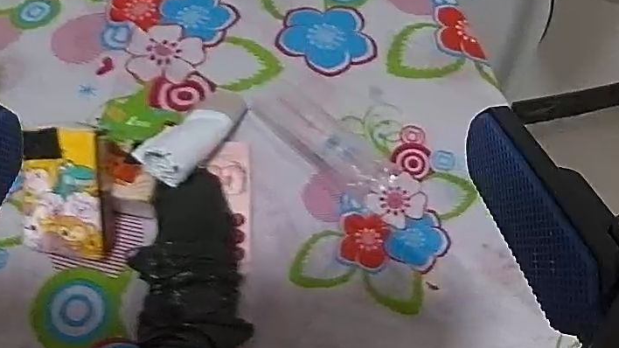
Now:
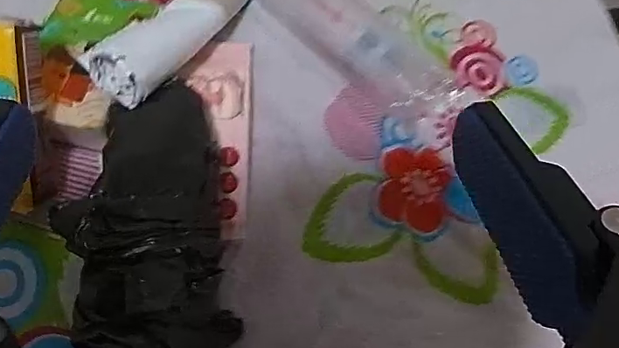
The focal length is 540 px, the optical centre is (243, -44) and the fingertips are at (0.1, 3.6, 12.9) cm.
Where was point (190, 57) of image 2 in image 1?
[209, 152]
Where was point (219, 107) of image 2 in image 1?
[229, 187]
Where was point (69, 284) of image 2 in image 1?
[131, 307]
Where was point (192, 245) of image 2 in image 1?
[221, 273]
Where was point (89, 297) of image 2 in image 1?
[152, 311]
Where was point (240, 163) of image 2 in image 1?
[246, 224]
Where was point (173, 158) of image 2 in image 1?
[206, 217]
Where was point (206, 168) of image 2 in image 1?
[226, 225]
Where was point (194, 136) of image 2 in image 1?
[217, 204]
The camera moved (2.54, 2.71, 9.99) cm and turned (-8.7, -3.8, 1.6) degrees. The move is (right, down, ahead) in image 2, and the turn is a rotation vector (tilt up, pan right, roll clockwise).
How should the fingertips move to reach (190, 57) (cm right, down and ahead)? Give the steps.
Match in image 1: (209, 152)
Lens distortion: small
Without the rotation = (209, 152) rotated by (8.7, 3.8, -1.6) degrees = (250, 63)
Parallax in x = 250 - 190 = 60 px
Pixels from centre = 250 - 243 = 7 px
Depth = (focal length * move right - pixels from centre * move ahead) / parallax = (540 * 2.54 - 7 * 9.99) / 60 = (1371.6 - 69.93) / 60 = 1301.67 / 60 = 21.7 cm
Right of the camera = (x - centre x) * depth / focal length = (190 - 243) * 21.7 / 540 = -2.1 cm
Down from the camera = (y - centre y) * depth / focal length = (57 - (-44)) * 21.7 / 540 = 4.1 cm
Offset = (right, down, depth) - fingertips = (-2.1, 4.1, 21.7) - (0.1, 3.6, 12.9) = (-2.2, 0.5, 8.8) cm
Is that point where the fingertips would close? no
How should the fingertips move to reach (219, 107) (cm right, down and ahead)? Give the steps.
Match in image 1: (229, 187)
Lens distortion: large, but it has little effect on this depth
Without the rotation = (229, 187) rotated by (8.7, 3.8, -1.6) degrees = (270, 95)
Parallax in x = 270 - 219 = 51 px
Pixels from centre = 270 - 243 = 27 px
Depth = (focal length * move right - pixels from centre * move ahead) / parallax = (540 * 2.54 - 27 * 9.99) / 51 = (1371.6 - 269.73) / 51 = 1101.87 / 51 = 21.6 cm
Right of the camera: about -1.0 cm
Down from the camera: about 6.2 cm
Offset = (right, down, depth) - fingertips = (-1.0, 6.2, 21.6) - (0.1, 3.6, 12.9) = (-1.1, 2.6, 8.7) cm
Is that point where the fingertips would close? no
